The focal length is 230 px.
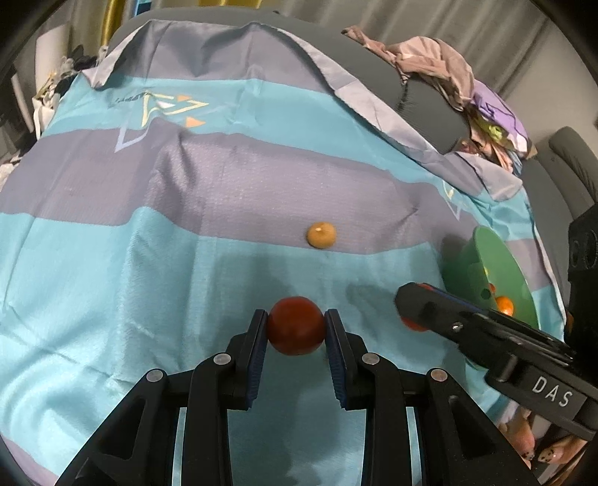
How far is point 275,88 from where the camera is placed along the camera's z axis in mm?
385

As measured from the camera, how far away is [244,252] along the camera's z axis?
195 mm

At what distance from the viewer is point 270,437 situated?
0.392 feet

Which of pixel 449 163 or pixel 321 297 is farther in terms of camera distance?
pixel 449 163

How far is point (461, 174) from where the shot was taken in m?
0.48

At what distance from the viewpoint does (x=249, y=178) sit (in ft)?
0.72

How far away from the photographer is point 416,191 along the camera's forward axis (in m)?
0.33

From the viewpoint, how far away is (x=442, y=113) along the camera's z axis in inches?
18.20

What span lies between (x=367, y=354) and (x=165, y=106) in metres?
0.42

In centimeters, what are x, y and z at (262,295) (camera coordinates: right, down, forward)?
(-2.8, 3.1, 18.0)

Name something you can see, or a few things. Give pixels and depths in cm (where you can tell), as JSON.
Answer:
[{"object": "green bowl", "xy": [482, 258]}, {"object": "red fruit", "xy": [296, 324], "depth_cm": 10.7}, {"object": "yellow fruit", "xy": [320, 234], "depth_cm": 20.9}]

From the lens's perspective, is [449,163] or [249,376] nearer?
[249,376]

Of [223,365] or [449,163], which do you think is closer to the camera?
[223,365]

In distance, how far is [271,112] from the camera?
0.34 metres

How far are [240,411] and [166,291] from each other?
0.10 metres

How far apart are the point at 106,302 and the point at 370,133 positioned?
1.699ft

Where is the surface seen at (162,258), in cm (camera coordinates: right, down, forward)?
(-10.1, 0.1, 14.9)
